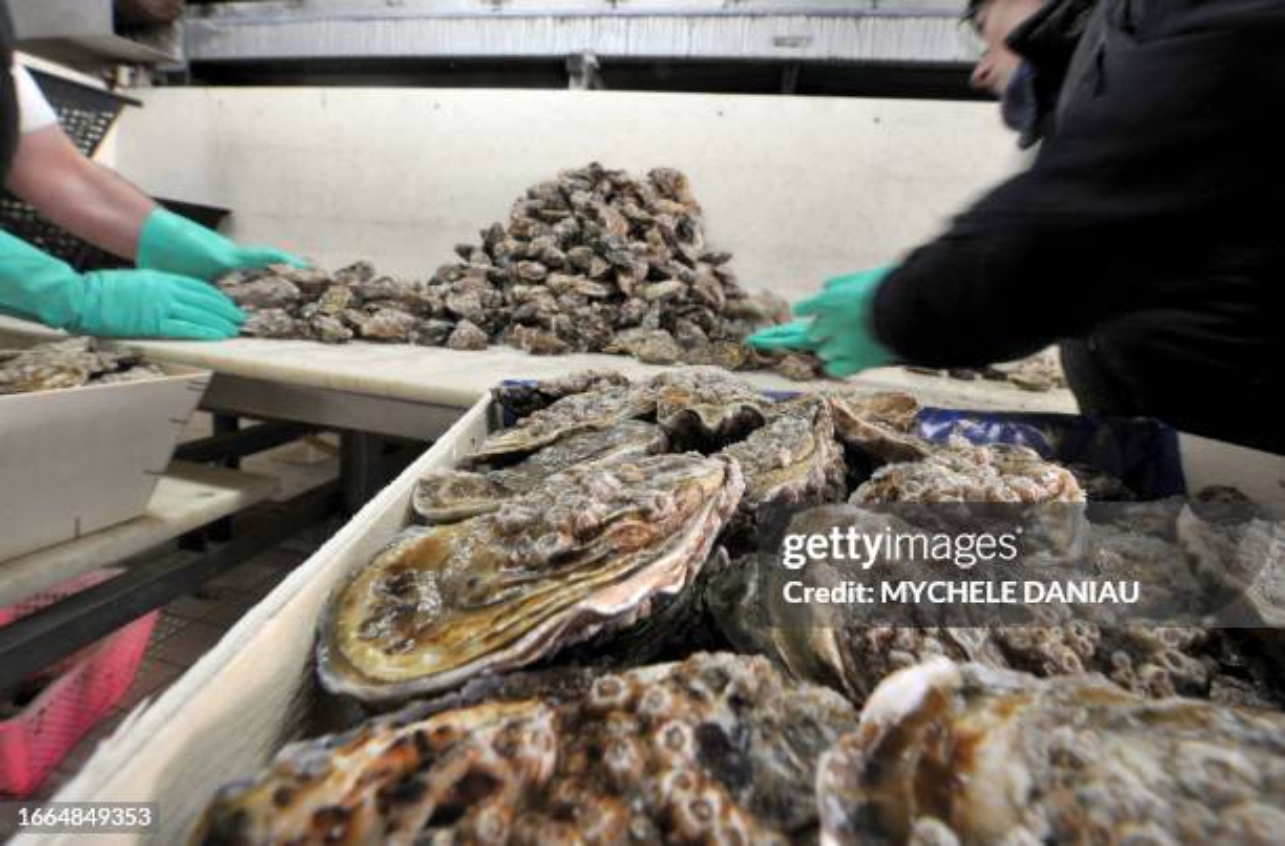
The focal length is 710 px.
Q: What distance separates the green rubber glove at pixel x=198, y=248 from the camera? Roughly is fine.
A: 31 inches.
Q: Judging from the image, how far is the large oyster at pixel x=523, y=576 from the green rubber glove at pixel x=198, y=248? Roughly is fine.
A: Roughly 28 inches.
